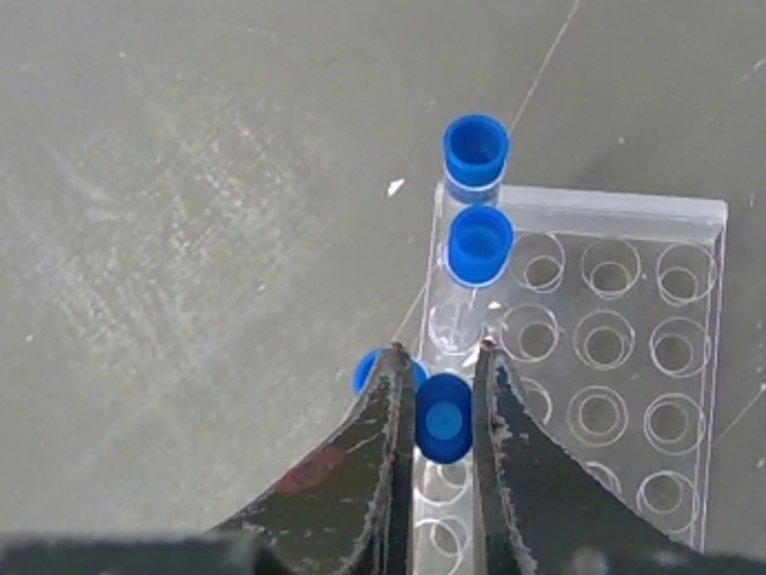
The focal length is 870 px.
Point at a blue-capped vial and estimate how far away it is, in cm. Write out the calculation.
Position in the image: (454, 436)
Edges: (444, 374), (444, 462)
Size in the image = 462 − 374 = 88 px
Real size ≈ 1.3 cm
Distance = focal length × real size ÷ size in the image = 870 × 1.3 ÷ 88 = 12.9 cm
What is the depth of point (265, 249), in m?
0.272
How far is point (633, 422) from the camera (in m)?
0.245
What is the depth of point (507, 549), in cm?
7.1
